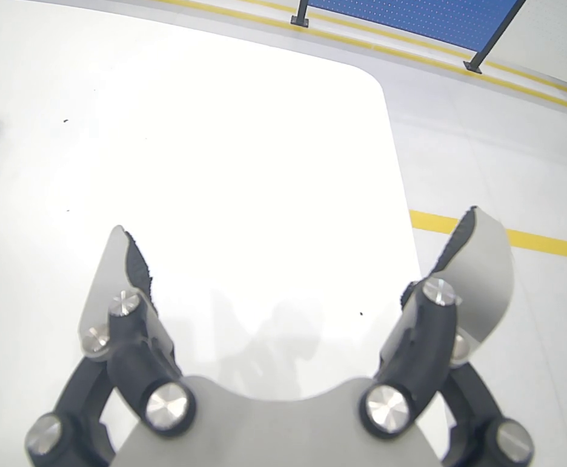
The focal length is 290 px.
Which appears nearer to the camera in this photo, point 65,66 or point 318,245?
point 318,245

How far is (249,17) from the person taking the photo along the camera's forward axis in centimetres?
194.3

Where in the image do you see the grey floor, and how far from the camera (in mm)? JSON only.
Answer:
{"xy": [501, 147], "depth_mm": 1621}

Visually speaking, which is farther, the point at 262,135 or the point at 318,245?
the point at 262,135

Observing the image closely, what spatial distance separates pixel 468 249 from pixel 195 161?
23.8 cm

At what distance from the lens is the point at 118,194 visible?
237 mm

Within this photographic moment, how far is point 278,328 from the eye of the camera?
20.8 cm

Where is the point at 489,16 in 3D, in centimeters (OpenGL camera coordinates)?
(133.7, 139.9, -169.2)

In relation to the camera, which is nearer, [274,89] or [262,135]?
[262,135]

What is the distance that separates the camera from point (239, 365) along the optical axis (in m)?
0.192

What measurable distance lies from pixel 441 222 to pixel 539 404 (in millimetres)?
718

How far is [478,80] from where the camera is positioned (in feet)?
6.578

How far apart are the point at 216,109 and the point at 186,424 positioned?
1.013 feet

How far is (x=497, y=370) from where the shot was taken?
3.171 ft

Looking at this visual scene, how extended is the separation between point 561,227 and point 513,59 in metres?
1.343

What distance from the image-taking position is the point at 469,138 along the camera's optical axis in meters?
1.612

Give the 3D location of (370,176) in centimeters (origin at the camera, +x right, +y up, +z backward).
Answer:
(9.1, 5.8, -29.7)

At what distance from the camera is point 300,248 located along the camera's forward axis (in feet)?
0.795
